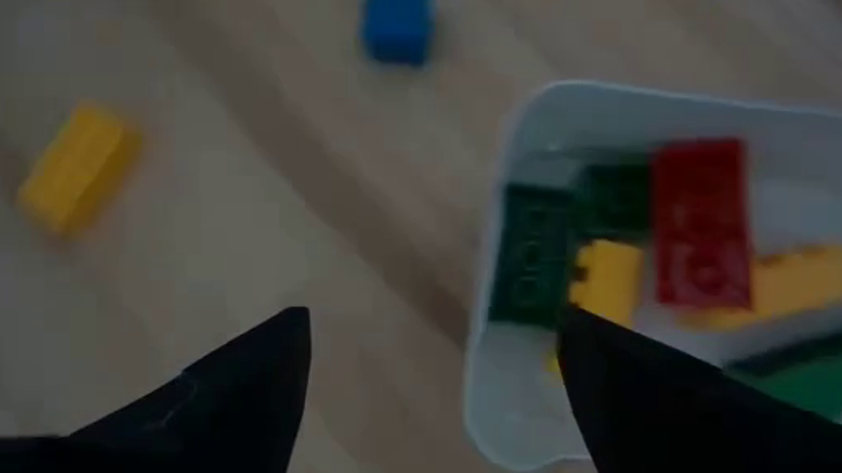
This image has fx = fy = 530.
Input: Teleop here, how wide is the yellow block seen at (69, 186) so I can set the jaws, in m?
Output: 0.040 m
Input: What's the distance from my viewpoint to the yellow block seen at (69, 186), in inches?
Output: 10.9 in
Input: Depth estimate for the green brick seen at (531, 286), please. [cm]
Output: 23.6 cm
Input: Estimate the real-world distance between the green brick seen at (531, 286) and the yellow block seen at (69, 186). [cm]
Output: 24.1 cm
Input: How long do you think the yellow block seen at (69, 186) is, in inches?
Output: 2.7 in
